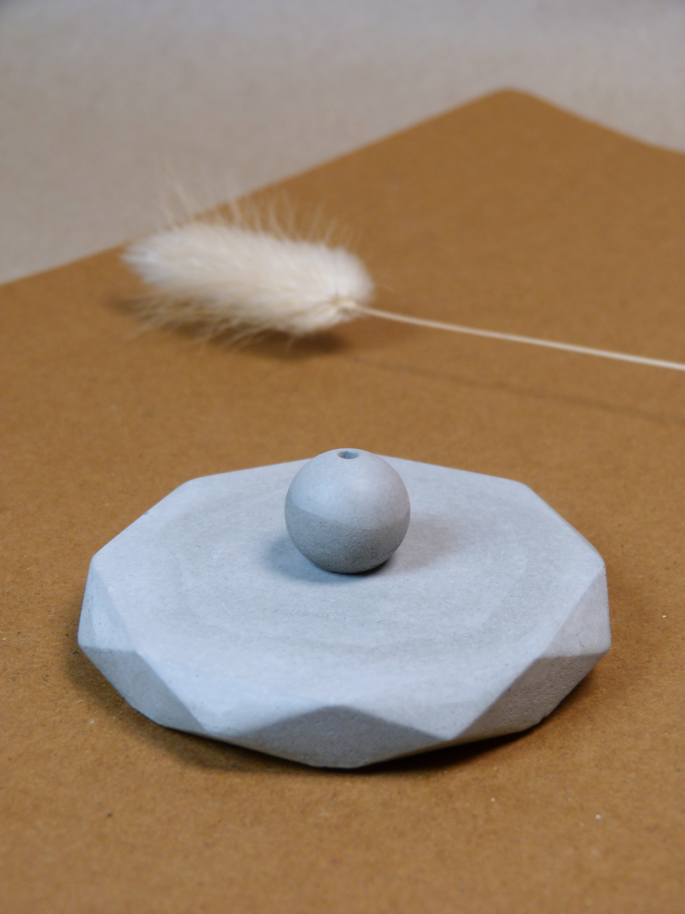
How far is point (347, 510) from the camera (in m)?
0.311
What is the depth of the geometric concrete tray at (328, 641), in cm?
33.2
